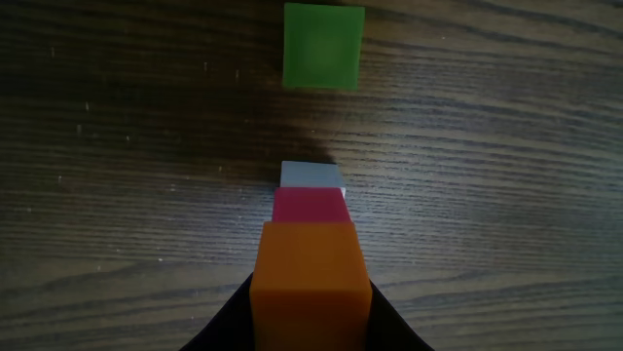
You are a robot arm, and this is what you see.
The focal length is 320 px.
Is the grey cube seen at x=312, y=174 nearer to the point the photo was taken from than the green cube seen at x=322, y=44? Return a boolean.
False
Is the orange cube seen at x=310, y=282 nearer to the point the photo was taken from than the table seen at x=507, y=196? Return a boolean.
True
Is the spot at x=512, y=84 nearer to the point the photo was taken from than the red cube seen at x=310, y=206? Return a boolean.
False
